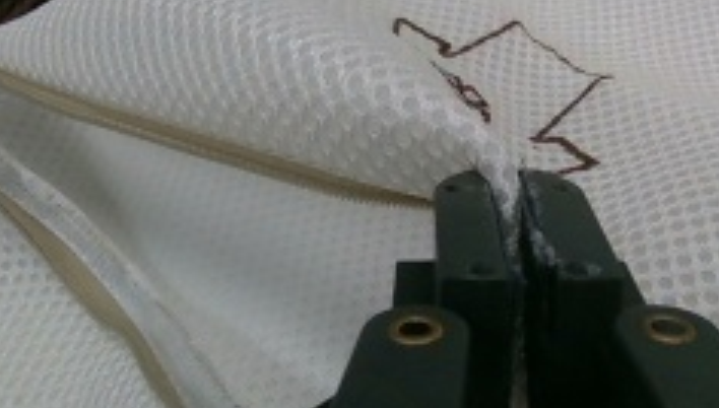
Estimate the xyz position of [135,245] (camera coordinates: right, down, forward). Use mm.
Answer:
(-55, 10, 176)

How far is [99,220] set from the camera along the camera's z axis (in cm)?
18.1

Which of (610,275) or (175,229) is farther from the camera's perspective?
(175,229)

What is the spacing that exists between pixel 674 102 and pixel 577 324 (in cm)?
12.4

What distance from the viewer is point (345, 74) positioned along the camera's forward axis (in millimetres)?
130

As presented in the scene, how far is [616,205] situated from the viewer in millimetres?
150

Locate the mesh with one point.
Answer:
(492, 147)

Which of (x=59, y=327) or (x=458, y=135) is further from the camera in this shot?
(x=59, y=327)

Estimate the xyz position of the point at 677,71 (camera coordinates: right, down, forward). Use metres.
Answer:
(0.095, -0.040, 0.187)

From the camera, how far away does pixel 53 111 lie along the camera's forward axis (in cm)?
18.6

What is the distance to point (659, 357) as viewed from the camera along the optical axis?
0.065 meters

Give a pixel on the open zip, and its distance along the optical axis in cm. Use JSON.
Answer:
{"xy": [129, 123], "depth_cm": 17.2}

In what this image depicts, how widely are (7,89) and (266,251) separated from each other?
0.090m

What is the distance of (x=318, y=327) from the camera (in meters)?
0.137

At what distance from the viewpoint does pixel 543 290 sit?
8.0 centimetres

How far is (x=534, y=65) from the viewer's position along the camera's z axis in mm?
194

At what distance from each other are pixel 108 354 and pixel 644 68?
0.527ft

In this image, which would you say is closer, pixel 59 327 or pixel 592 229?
pixel 592 229

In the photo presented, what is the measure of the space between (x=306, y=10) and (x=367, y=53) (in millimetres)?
35
